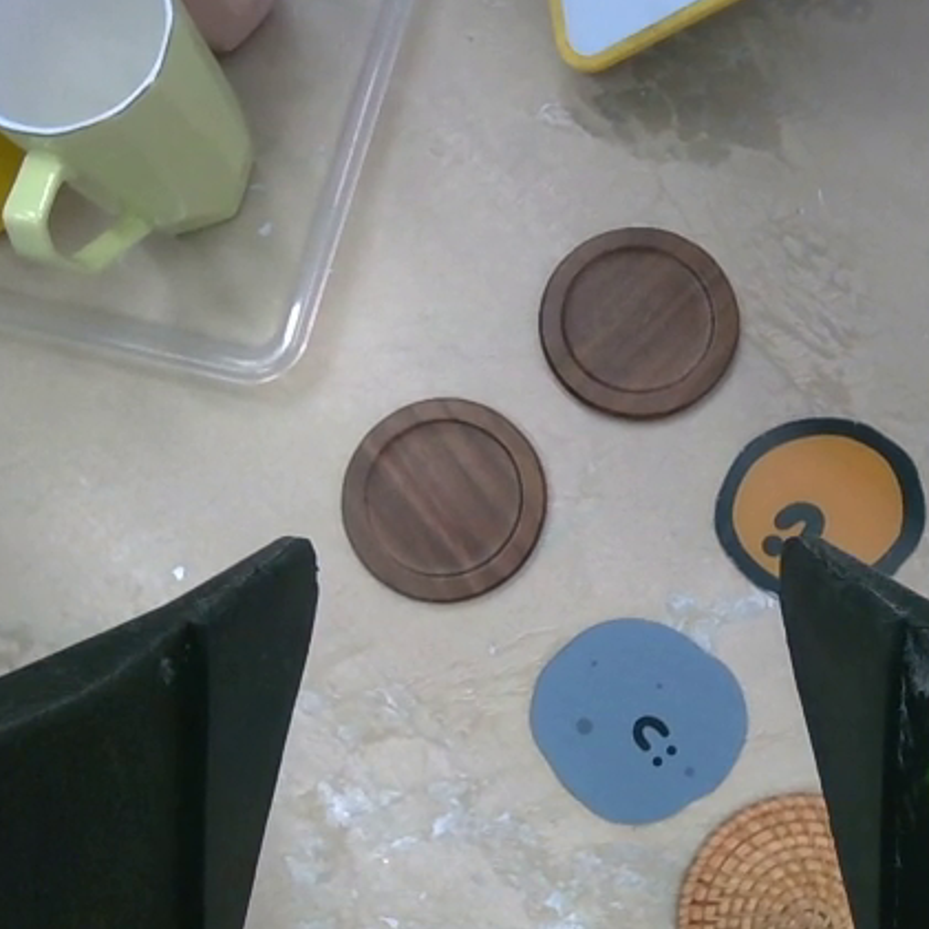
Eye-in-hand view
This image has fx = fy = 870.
Operator: As the image shows it, is the pale yellow-green mug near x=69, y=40 left or right of the blue-grey coaster near x=638, y=718? Return JSON.
Robot: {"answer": "left"}
Operator: Which vertical direction in the frame gets the pale yellow-green mug over to the blue-grey coaster near x=638, y=718? Return JSON.
Robot: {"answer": "down"}
